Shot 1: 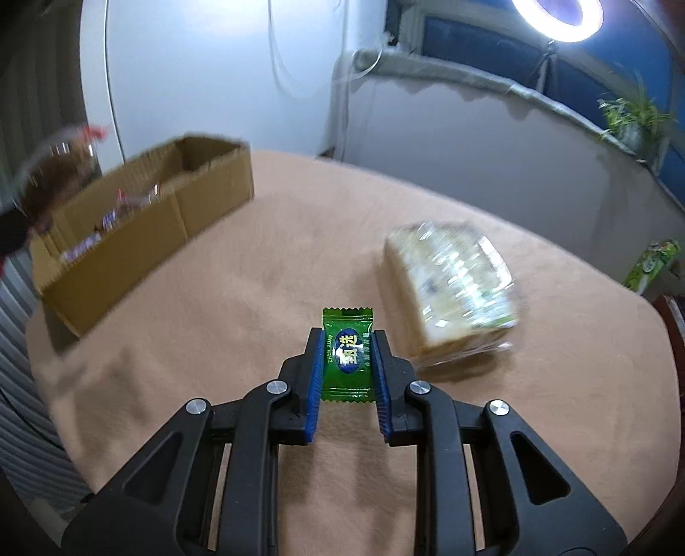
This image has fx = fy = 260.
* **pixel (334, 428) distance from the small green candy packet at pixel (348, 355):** 49 mm
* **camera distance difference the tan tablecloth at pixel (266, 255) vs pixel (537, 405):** 89 mm
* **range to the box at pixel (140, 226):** 166 mm
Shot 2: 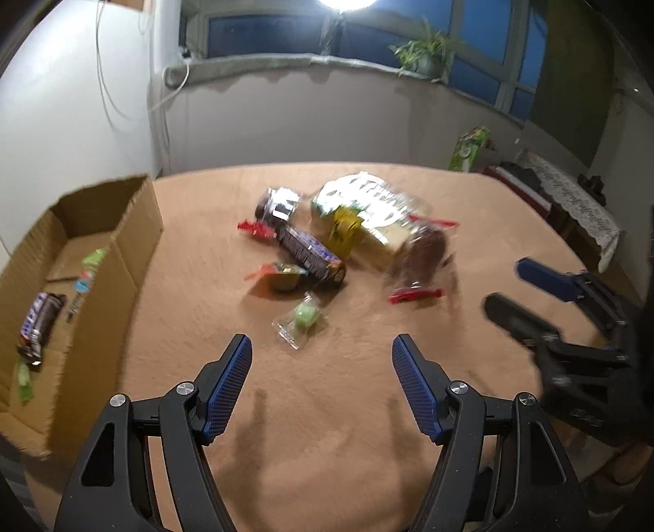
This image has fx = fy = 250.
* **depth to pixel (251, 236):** 231 mm
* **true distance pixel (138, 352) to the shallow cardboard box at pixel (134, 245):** 86 mm
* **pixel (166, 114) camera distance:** 516 mm
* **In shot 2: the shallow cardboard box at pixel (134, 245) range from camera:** 163 mm
